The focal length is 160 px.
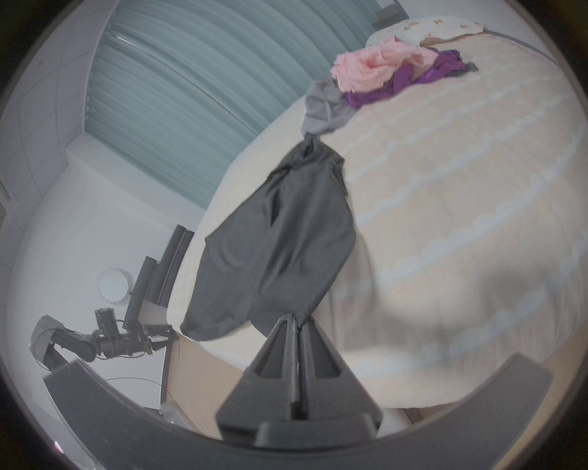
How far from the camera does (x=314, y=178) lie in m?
0.245

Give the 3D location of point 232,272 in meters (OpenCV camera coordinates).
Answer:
(-0.128, 0.079, 0.319)

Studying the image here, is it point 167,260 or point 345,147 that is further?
point 167,260

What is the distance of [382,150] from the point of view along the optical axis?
0.201 m

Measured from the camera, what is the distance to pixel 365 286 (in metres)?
0.144

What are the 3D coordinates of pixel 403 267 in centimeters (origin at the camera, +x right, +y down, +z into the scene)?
(10.1, 2.9, 12.6)

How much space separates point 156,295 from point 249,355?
2324 millimetres

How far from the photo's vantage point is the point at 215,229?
591mm

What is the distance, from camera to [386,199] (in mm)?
168

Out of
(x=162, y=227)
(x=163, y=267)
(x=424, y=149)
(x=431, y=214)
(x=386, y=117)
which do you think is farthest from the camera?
(x=162, y=227)

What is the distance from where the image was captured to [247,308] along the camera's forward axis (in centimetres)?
23.5

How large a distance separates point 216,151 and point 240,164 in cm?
100.1

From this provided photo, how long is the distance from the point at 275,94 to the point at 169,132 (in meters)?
1.321

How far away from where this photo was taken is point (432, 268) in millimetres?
107

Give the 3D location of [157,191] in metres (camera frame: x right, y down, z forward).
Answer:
(-2.075, -0.671, 1.909)

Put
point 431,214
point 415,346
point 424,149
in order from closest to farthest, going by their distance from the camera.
1. point 415,346
2. point 431,214
3. point 424,149

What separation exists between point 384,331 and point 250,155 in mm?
1064

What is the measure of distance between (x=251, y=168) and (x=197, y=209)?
222.8cm

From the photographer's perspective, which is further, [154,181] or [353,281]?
[154,181]

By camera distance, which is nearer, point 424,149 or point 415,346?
point 415,346

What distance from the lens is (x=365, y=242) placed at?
0.540 feet

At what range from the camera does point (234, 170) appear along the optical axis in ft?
3.508

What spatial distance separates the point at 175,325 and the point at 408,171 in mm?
839
